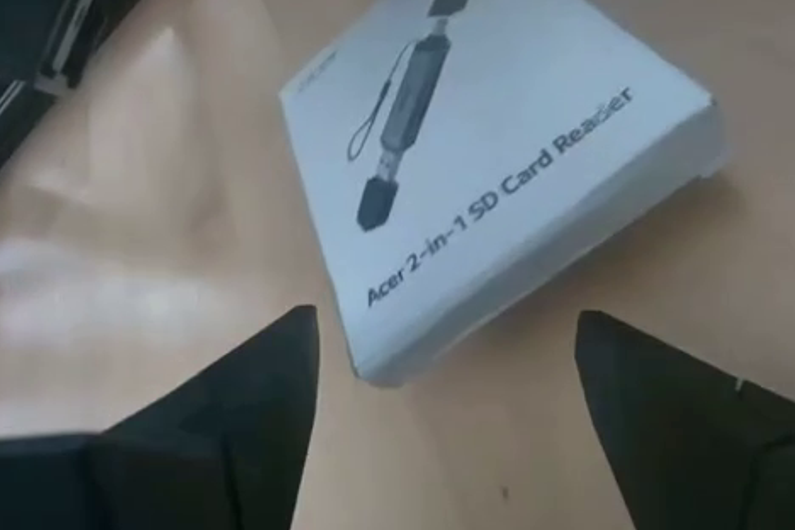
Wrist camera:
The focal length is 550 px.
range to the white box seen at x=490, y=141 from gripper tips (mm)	42
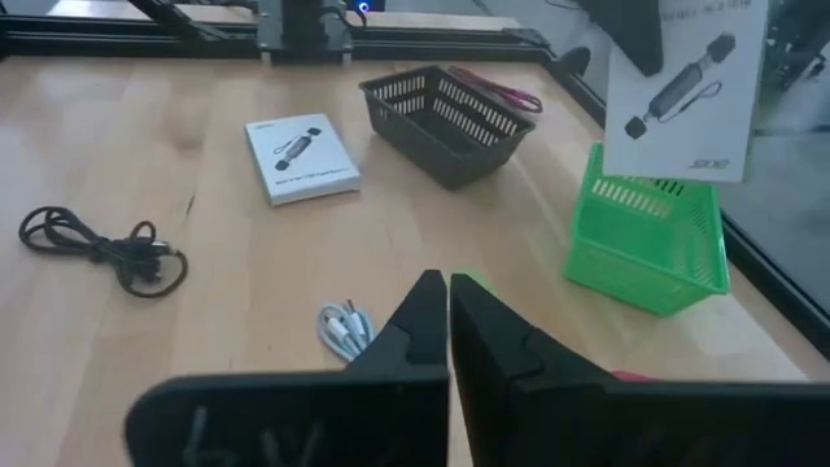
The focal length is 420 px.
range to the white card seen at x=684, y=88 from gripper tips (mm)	261
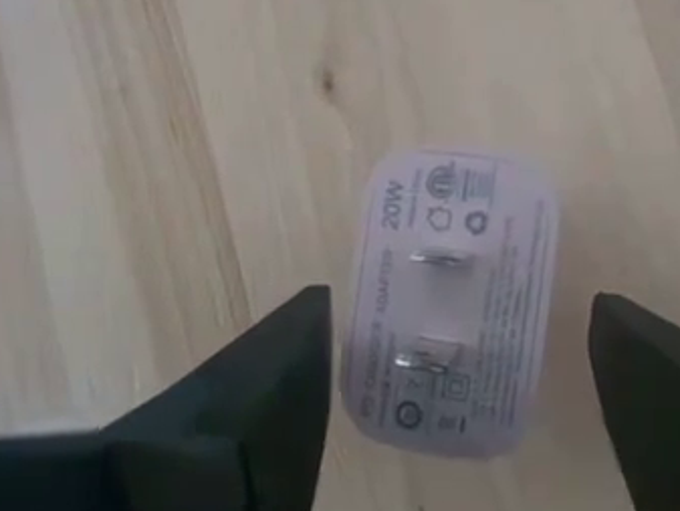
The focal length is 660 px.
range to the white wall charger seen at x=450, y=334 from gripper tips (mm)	25
